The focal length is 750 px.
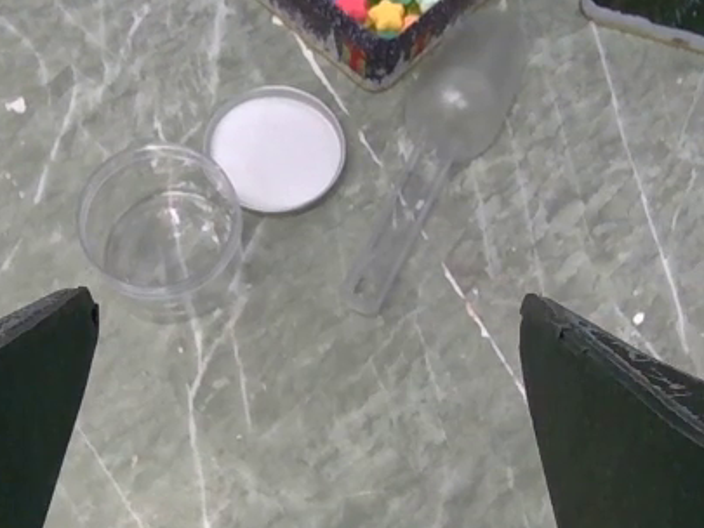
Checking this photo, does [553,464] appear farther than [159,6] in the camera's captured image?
No

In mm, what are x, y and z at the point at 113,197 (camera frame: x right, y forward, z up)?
(-142, 443, 40)

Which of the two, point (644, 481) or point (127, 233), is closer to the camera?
point (644, 481)

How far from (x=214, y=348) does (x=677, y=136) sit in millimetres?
321

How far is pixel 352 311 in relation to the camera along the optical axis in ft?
1.415

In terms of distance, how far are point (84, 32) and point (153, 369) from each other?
229 millimetres

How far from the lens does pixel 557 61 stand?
0.496 meters

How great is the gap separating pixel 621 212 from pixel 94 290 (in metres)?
0.318

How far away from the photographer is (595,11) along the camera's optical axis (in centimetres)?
50.3

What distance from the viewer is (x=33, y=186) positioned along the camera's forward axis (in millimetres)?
441

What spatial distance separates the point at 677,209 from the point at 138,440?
1.137 ft

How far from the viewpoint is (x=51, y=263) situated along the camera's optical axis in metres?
0.428

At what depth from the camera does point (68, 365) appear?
0.137 metres

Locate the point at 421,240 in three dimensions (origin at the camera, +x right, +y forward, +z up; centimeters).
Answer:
(4.1, 44.8, 1.4)

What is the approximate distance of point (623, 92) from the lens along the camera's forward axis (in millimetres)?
493

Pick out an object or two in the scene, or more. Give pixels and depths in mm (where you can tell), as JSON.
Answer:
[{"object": "square gold tin", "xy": [372, 61], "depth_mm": 450}, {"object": "clear scoop", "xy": [451, 113]}, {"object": "open clear jar", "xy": [160, 224]}]

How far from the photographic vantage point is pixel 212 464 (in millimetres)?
399

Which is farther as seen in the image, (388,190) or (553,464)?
(388,190)
